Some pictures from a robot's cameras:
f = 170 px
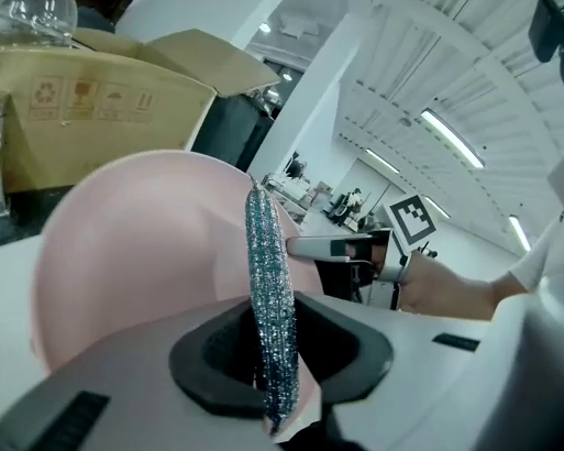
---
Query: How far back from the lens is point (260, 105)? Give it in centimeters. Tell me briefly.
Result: 91.2 centimetres, roughly.
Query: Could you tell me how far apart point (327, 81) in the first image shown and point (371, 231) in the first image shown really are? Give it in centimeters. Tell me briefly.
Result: Straight line: 150.4 centimetres.
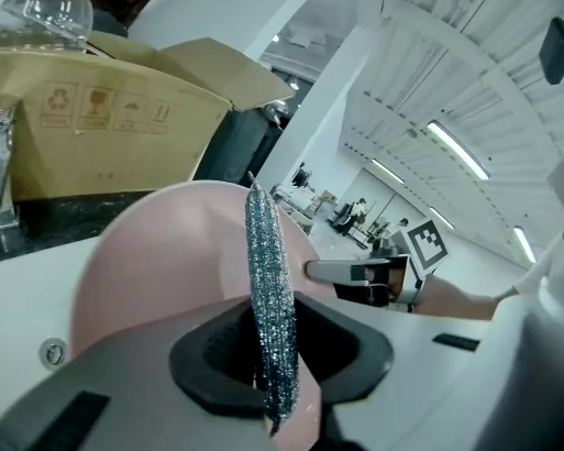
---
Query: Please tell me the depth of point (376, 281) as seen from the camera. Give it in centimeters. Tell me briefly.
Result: About 19.2 centimetres.
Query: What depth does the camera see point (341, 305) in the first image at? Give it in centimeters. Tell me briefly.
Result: It's about 8.5 centimetres away.
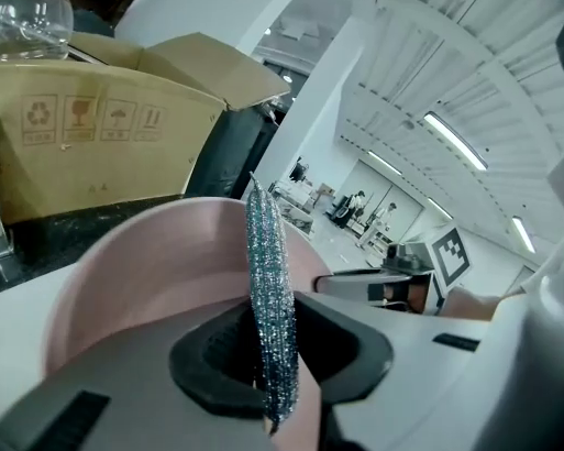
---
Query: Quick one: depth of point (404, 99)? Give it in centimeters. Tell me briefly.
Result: Looks like 181.4 centimetres.
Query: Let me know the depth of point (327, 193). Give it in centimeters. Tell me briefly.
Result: The depth is 520.3 centimetres.
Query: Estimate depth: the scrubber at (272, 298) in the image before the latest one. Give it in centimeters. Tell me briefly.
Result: It's roughly 8.4 centimetres from the lens.
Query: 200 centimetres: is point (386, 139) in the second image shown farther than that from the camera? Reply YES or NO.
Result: YES
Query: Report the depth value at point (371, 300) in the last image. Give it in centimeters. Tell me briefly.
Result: Roughly 16.4 centimetres.
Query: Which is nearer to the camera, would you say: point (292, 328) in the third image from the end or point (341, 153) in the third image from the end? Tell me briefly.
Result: Point (292, 328) in the third image from the end, I think.
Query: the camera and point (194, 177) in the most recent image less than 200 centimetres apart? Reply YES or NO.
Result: YES
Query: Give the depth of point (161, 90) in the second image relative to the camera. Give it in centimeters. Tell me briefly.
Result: 18.8 centimetres.
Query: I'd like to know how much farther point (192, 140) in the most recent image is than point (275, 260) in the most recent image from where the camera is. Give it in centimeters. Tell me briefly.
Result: Something like 23.4 centimetres.
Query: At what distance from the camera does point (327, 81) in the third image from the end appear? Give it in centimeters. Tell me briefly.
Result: Approximately 106.1 centimetres.
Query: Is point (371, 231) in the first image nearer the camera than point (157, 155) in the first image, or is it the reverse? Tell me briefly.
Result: Going with point (157, 155) in the first image.
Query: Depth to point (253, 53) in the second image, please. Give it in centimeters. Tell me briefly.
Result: Estimated at 48.7 centimetres.
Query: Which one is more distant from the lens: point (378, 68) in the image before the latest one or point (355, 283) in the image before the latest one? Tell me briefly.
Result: It would be point (378, 68) in the image before the latest one.
